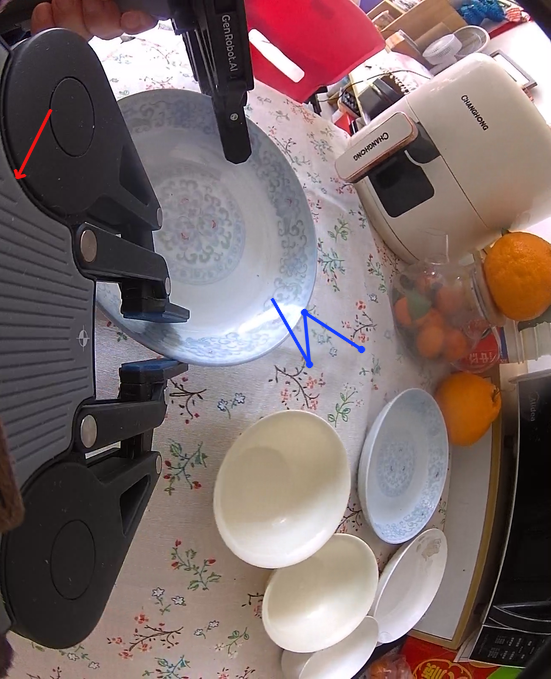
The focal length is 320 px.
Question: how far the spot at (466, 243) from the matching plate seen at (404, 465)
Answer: roughly 284 mm

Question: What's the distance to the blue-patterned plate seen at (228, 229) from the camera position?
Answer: roughly 181 mm

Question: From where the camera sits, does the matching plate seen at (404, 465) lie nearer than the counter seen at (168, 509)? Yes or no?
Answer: no

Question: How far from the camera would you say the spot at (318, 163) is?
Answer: roughly 359 mm

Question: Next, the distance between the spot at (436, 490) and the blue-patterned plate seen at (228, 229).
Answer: roughly 376 mm

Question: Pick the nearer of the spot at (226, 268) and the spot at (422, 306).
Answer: the spot at (226, 268)

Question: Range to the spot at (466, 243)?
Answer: roughly 324 mm

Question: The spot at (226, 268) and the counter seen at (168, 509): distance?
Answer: roughly 163 mm

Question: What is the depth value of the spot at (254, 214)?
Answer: roughly 187 mm

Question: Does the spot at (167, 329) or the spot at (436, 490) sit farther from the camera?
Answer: the spot at (436, 490)

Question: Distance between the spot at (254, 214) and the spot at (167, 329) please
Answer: roughly 96 mm

